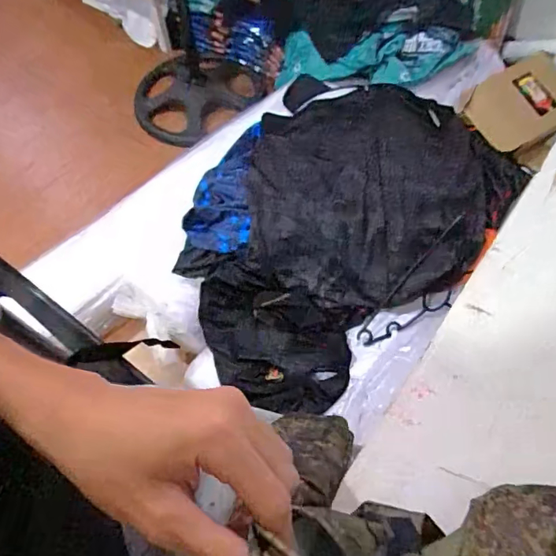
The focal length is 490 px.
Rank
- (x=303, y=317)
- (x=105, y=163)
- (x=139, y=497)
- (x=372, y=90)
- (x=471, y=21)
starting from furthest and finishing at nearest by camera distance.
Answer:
(x=105, y=163), (x=471, y=21), (x=372, y=90), (x=303, y=317), (x=139, y=497)

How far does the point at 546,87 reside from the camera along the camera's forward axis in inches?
48.51

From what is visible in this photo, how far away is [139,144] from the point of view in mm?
1833

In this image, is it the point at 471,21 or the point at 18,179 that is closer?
the point at 471,21

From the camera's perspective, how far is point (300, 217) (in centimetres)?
120.0

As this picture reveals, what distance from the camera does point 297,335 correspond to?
44.57 inches

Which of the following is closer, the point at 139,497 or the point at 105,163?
the point at 139,497

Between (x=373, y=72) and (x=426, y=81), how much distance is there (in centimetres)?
16.1

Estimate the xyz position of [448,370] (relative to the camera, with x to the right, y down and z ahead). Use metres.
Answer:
(0.129, 0.070, 0.373)

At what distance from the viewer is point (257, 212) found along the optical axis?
1228mm

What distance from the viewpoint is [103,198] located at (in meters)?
1.91

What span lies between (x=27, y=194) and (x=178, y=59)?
819 millimetres

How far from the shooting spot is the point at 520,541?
279mm

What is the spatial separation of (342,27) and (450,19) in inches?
13.81

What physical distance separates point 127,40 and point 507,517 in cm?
223.3

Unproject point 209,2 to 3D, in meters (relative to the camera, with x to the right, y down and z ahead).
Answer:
(-0.253, -1.010, 1.813)

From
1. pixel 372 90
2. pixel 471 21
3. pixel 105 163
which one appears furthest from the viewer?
pixel 105 163

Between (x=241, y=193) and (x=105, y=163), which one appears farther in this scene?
(x=105, y=163)

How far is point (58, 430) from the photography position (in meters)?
0.24

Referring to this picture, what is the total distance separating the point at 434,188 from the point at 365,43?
59.7 centimetres

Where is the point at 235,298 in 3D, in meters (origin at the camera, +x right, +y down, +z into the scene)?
(-0.101, 0.047, 1.166)

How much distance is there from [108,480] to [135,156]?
5.819ft

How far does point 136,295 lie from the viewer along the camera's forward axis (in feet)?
4.07
